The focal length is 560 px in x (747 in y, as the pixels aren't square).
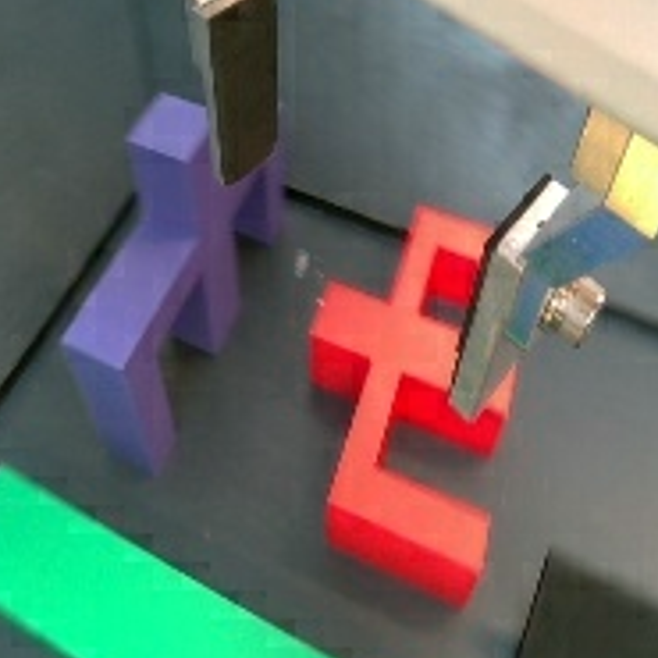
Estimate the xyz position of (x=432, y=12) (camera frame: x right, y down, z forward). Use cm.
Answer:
(6.2, -14.3, 34.3)

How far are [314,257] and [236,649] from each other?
19.7 centimetres

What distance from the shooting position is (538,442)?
0.950 ft

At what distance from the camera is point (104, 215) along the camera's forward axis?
351 millimetres

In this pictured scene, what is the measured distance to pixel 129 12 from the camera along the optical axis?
15.21 inches

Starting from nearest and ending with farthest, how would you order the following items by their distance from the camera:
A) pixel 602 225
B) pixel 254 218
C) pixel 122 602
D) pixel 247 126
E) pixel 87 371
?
pixel 602 225 → pixel 247 126 → pixel 122 602 → pixel 87 371 → pixel 254 218

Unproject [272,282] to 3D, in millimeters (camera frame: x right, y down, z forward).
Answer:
(-35, -21, 341)

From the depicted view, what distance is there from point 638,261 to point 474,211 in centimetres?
9.4

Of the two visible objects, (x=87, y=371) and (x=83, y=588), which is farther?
(x=87, y=371)

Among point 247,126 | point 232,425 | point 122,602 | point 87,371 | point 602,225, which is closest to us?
point 602,225

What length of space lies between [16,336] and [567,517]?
0.974 feet

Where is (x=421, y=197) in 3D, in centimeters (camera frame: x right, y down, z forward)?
(5.7, -6.1, 35.2)

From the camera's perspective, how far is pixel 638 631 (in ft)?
0.700

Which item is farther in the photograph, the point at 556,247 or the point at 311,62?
the point at 311,62

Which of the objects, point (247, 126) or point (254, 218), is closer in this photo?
point (247, 126)

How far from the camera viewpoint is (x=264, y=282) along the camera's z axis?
340 mm

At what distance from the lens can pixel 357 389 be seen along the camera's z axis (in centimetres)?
29.4

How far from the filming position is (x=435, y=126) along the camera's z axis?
347 mm

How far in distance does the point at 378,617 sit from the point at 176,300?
141 millimetres

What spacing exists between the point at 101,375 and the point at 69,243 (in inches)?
4.95

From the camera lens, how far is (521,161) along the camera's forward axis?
336 millimetres

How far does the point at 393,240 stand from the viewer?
1.184ft

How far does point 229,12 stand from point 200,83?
27.0 cm
